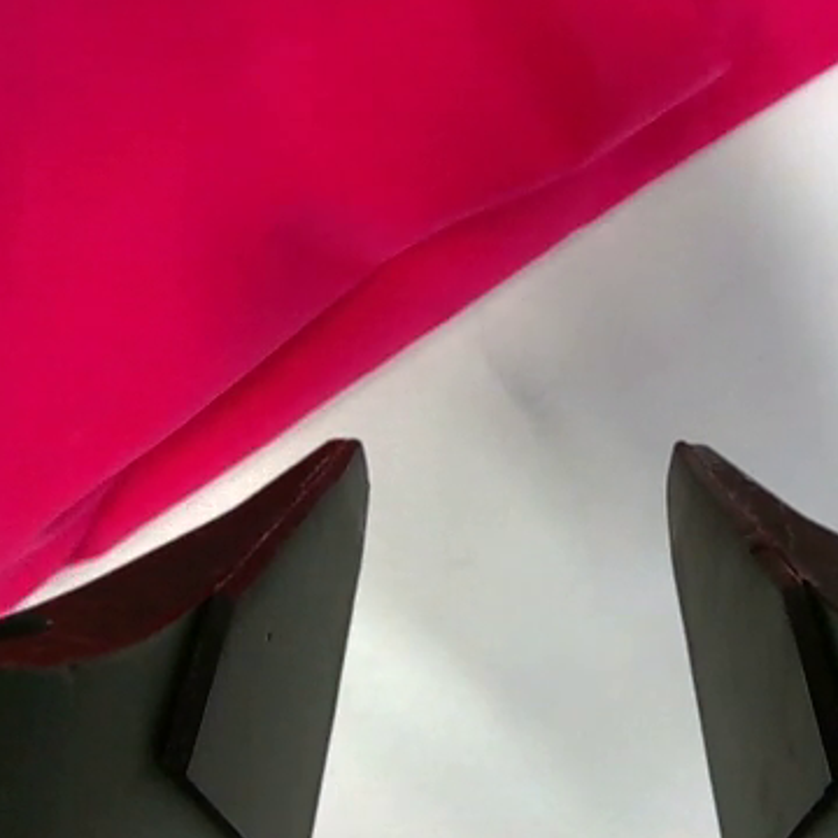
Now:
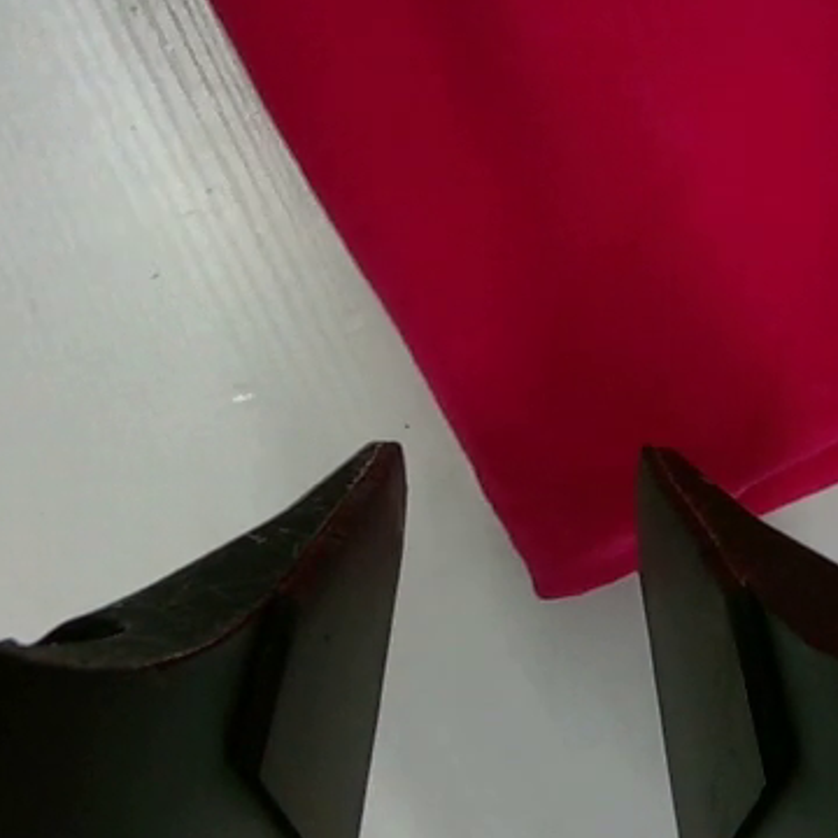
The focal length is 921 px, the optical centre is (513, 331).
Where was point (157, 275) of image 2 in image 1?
out of view
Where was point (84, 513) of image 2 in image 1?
out of view
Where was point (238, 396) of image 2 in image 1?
out of view
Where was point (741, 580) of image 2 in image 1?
on the gripper
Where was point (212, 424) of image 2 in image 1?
out of view
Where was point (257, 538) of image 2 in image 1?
on the gripper
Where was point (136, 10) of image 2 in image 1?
out of view
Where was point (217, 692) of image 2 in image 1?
on the gripper
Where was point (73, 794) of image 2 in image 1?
on the gripper
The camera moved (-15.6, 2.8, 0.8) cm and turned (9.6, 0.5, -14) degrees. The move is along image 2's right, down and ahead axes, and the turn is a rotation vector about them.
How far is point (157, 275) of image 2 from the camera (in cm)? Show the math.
In image 1: out of view, so can't triangulate
Depth ≈ 18.8 cm
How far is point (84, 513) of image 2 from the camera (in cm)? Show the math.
In image 1: out of view, so can't triangulate
Depth ≈ 20.1 cm
